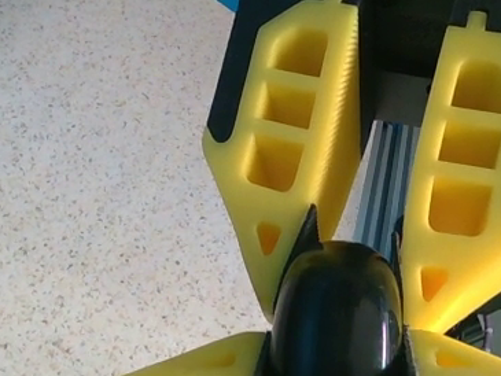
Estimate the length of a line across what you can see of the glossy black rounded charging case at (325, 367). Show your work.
Real size ≈ 1.7 cm
Opposite edges: (270, 367), (394, 368)
Size in the image = sqrt((394 - 270)^2 + (368 - 367)^2) = 124 px
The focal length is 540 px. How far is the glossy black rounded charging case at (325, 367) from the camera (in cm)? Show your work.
Depth = focal length * real size / size in the image = 540 * 1.7 / 124 = 7.4 cm
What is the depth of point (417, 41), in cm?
14.1
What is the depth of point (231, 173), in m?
0.105
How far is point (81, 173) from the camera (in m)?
0.420
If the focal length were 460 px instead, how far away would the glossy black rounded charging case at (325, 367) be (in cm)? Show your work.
Depth = focal length * real size / size in the image = 460 * 1.7 / 124 = 6.3 cm
